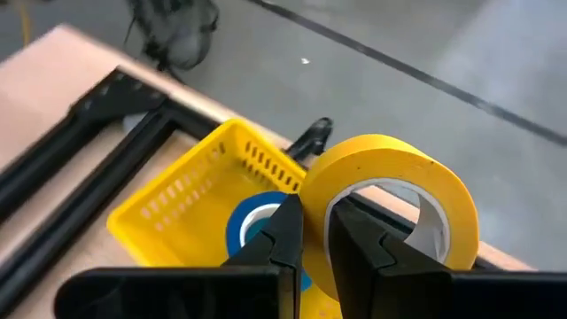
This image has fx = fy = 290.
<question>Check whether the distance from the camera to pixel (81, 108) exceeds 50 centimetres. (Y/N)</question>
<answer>N.</answer>
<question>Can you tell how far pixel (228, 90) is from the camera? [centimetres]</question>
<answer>Around 138.2 centimetres.</answer>
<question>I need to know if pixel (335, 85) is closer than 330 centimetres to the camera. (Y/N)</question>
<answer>Y.</answer>
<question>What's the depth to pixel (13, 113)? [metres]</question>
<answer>Around 0.259 metres.</answer>
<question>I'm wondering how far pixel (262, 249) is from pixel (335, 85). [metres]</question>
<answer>Around 1.499 metres.</answer>
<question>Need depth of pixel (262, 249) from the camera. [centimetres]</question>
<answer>Around 6.5 centimetres.</answer>
